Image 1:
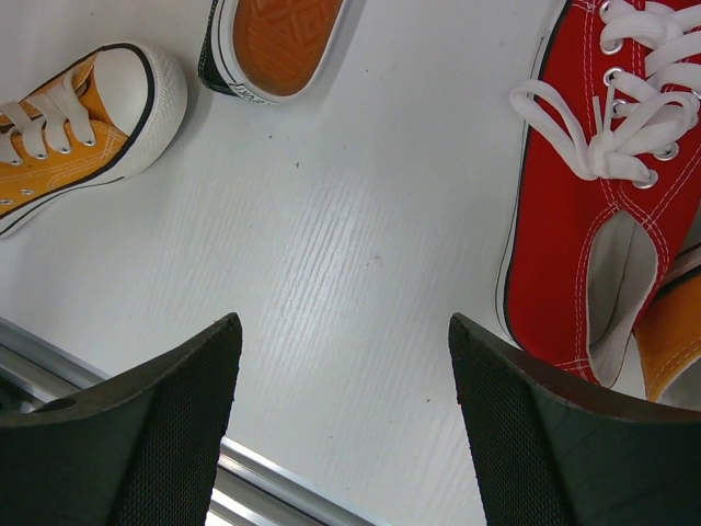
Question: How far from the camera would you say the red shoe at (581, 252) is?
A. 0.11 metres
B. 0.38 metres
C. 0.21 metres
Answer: C.

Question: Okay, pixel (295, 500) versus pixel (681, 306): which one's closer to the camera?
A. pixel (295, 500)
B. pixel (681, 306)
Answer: B.

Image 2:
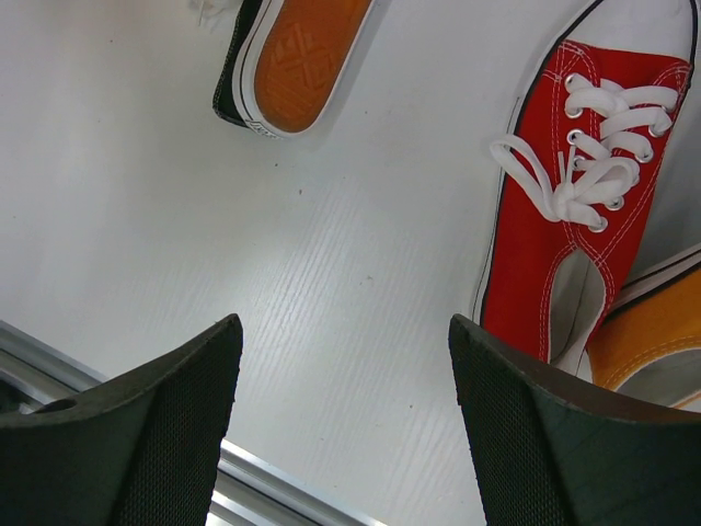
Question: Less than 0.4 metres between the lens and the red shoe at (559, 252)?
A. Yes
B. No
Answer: A.

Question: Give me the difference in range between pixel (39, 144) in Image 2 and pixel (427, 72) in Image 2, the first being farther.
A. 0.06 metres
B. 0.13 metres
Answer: A.

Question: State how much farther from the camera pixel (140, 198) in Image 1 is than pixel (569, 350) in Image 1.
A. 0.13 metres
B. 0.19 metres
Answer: A.

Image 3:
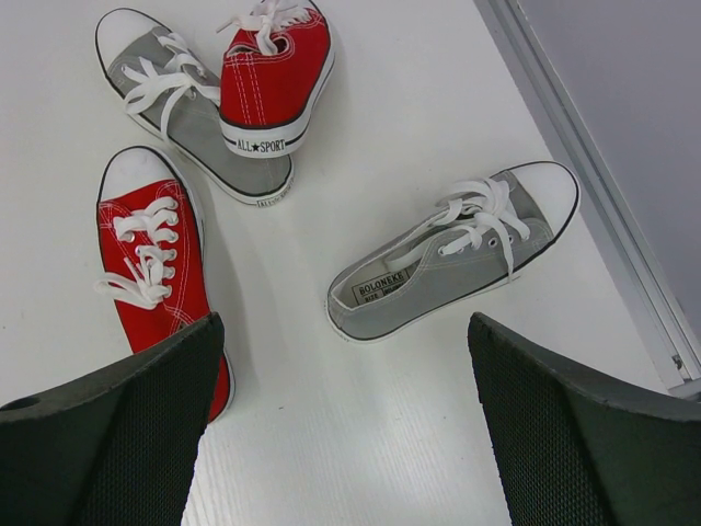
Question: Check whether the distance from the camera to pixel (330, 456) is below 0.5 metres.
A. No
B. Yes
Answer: B.

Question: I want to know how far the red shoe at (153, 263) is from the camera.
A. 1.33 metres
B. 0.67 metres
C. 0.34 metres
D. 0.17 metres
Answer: C.

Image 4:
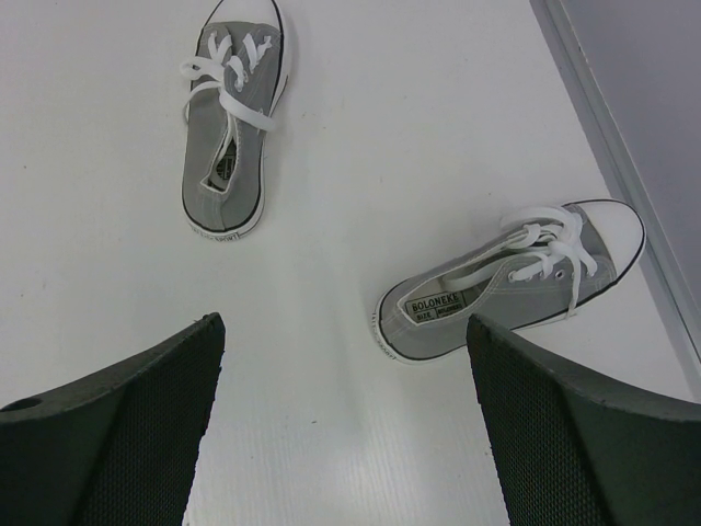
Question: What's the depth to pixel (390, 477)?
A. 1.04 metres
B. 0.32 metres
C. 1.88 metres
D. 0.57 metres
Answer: B.

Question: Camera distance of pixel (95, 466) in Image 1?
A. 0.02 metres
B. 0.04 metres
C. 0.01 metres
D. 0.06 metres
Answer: D.

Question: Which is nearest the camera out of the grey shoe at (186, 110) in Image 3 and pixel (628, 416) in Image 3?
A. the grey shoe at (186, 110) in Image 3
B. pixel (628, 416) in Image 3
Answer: B.

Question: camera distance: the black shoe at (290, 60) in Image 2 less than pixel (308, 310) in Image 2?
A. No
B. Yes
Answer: B.

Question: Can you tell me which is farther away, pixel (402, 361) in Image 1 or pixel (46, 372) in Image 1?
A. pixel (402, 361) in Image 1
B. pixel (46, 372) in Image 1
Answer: B.

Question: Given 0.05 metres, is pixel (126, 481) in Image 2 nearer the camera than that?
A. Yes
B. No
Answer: B.

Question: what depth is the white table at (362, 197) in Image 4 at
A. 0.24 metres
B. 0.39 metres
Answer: B.

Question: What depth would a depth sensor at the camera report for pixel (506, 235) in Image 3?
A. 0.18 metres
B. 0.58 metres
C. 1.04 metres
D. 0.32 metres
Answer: D.

